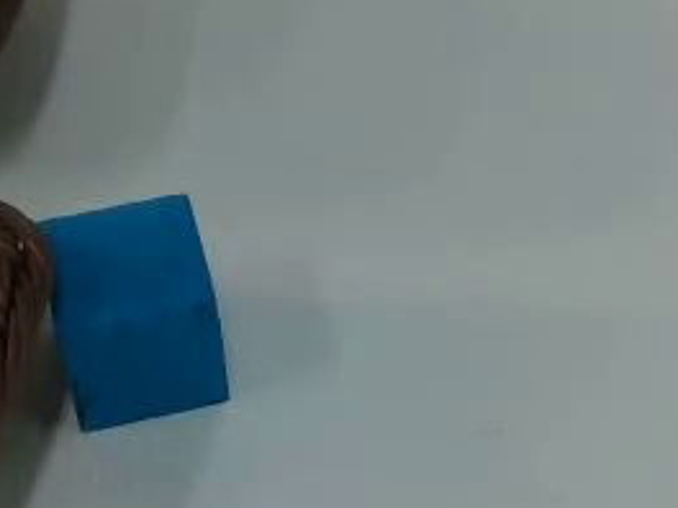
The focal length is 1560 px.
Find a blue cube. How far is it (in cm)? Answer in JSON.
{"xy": [139, 311], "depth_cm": 46.6}
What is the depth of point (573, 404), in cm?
50.0
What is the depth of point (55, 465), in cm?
49.0
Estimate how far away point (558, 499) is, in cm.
47.6
